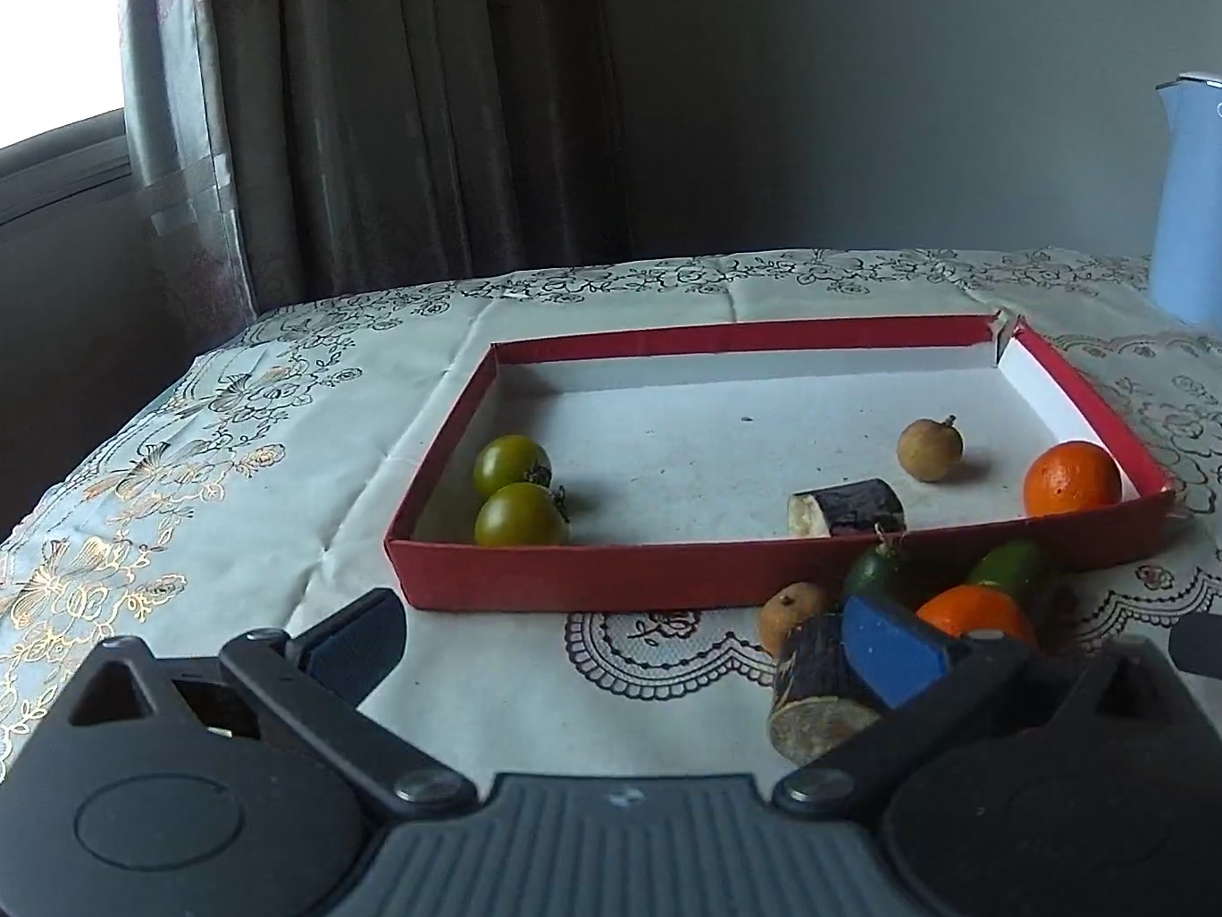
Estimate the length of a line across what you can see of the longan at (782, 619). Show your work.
Real span ≈ 2.5 cm
Edges: (760, 642), (817, 585)
Span in the image = √((817 - 760)² + (642 - 585)²) = 81 px
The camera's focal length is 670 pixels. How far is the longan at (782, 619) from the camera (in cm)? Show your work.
Depth = focal length · real span / span in the image = 670 · 2.5 / 81 = 20.7 cm
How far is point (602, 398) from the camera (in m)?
0.375
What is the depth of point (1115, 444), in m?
0.244
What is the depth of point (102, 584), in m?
0.255
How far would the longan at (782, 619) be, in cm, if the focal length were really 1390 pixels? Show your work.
Depth = focal length · real span / span in the image = 1390 · 2.5 / 81 = 42.9 cm
